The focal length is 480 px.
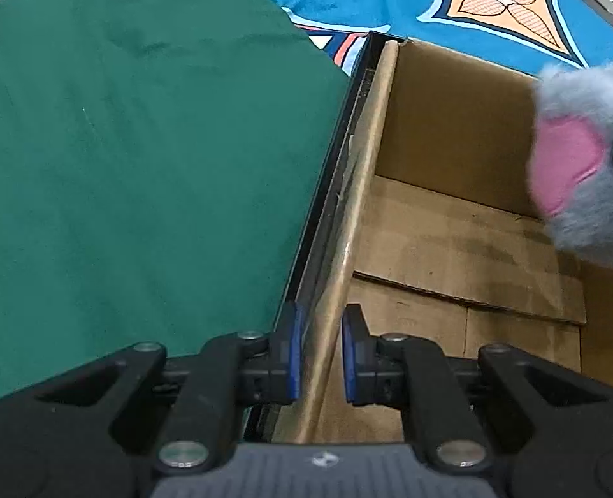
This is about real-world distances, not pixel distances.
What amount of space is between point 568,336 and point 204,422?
22.6 centimetres

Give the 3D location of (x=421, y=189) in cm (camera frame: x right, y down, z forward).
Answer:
(6.6, -3.4, 26.7)

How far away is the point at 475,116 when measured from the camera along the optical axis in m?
0.223

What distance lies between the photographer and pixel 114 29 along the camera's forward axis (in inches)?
13.06

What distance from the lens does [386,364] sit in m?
0.100

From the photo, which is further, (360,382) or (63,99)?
(63,99)

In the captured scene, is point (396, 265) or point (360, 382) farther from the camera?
point (396, 265)

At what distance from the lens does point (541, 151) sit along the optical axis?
6.28 inches

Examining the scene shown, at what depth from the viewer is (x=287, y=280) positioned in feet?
0.732

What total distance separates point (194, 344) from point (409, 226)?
0.419ft

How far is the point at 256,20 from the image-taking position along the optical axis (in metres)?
0.351

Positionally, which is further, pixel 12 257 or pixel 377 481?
pixel 12 257

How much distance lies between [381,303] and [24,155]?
0.238m

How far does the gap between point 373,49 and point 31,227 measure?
9.87 inches

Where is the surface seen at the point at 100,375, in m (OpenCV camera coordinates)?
(-0.040, 0.025, 0.084)

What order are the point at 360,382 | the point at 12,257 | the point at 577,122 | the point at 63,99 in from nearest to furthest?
the point at 360,382 < the point at 577,122 < the point at 12,257 < the point at 63,99

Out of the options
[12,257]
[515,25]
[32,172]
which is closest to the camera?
[12,257]

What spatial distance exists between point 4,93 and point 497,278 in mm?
356

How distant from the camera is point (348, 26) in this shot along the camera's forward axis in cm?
35.9

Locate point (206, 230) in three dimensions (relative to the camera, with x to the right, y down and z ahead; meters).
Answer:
(-0.055, -0.010, 0.255)

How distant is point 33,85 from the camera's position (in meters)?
0.294

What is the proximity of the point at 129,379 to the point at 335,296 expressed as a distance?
0.069m

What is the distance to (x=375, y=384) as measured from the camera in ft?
0.320
